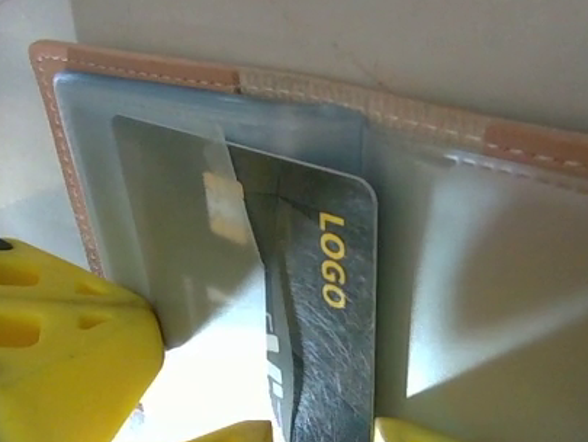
### Which of the salmon-tan leather-like card holder seen at (580, 154) and pixel (144, 346) is the camera farther from?
Pixel (144, 346)

### Estimate how far from the lens pixel (417, 102) is. Use inches.
Approx. 2.9 inches

### How far is pixel (559, 345) from me, looking through this camera in inches?
Approx. 2.7 inches

### Which is at less depth: pixel (382, 243) or pixel (87, 183)?
Pixel (382, 243)

### Let me know the depth of pixel (413, 300). Use inches.
Approx. 3.2 inches

### camera to pixel (423, 133) distance pls
Use inches.
Approx. 2.9 inches

### What's the as-the-crow-flies distance from the salmon-tan leather-like card holder seen at (580, 154) to pixel (423, 133) in inches?
Approx. 0.8 inches

### What is the true 3D distance from pixel (559, 345) to pixel (413, 300) in inches?
Approx. 0.8 inches

